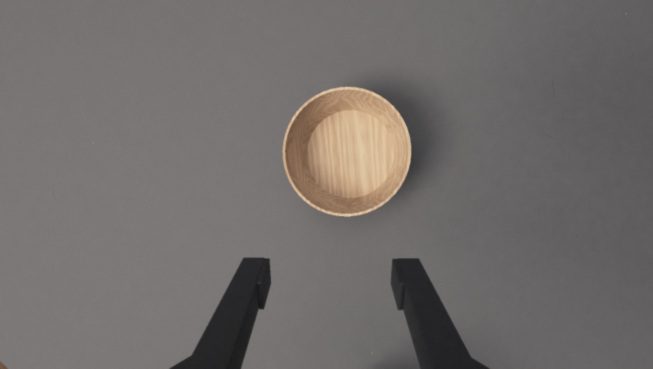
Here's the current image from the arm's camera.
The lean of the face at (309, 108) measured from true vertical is 15 deg.
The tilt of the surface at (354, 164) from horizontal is 0 deg.
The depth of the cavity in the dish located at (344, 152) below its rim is 1 in.
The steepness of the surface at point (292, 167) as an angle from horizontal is 75 deg.
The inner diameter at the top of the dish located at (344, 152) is 3 in.
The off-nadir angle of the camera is 10 deg.
